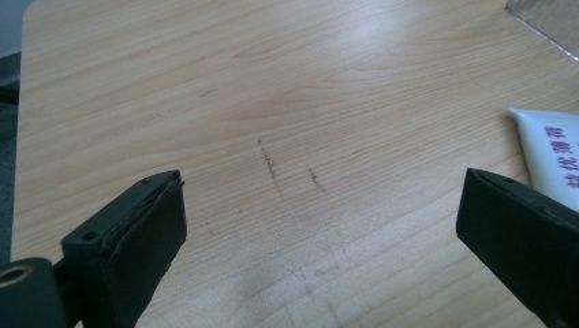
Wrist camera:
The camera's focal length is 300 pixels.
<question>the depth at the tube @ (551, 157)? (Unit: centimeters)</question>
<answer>Somewhere near 14.6 cm.</answer>
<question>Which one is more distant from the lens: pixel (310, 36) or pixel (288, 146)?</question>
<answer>The farther one is pixel (310, 36).</answer>
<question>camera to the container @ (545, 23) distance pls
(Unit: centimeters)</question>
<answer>Estimated at 20.6 cm.</answer>
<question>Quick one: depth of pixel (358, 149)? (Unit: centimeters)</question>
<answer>Maybe 17.7 cm.</answer>
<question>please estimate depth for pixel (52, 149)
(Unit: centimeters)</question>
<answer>About 19.7 cm.</answer>
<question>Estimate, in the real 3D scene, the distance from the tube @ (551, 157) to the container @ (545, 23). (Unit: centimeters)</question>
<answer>Looks like 12.2 cm.</answer>
